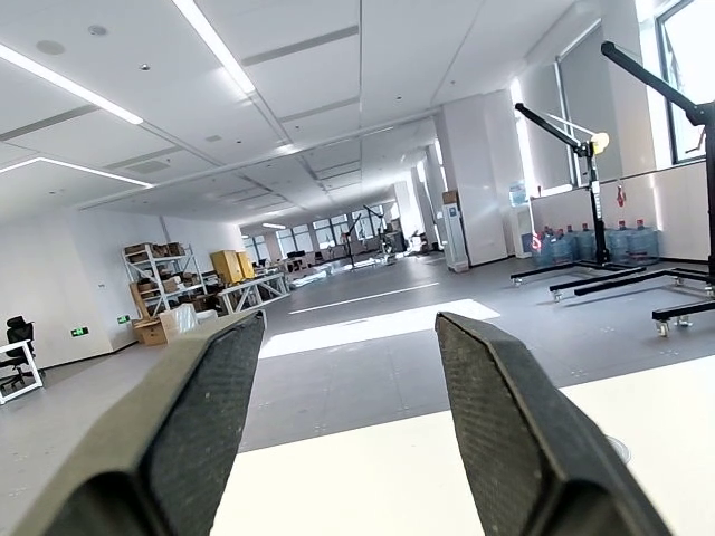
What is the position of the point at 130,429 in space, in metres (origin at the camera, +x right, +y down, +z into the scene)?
(-0.035, 0.021, 0.052)

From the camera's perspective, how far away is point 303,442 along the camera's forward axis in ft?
1.64

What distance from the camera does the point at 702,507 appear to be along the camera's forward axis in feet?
0.87

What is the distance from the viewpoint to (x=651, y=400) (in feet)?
1.35

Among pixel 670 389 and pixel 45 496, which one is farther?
pixel 670 389

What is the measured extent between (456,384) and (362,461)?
390 millimetres

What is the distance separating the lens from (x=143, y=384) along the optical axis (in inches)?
2.39

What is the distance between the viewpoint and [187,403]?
0.06 meters

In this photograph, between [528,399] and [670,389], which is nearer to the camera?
[528,399]

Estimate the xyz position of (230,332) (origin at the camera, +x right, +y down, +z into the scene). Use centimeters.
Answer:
(-3.0, 0.9, 7.9)

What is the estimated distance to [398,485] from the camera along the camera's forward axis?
37.6cm

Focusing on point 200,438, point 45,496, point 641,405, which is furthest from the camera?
point 641,405

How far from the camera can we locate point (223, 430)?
7.7cm

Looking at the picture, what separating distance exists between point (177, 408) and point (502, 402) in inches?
2.29

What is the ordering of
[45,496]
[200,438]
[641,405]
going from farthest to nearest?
[641,405] > [200,438] > [45,496]

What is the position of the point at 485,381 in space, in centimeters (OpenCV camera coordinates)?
(2.7, 1.9, 7.1)

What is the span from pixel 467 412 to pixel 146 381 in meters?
0.07

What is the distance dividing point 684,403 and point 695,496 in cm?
15.3

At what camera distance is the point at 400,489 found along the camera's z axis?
370 mm

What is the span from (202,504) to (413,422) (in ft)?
1.51

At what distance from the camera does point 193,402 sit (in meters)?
0.06

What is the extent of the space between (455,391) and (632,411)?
1.457 ft
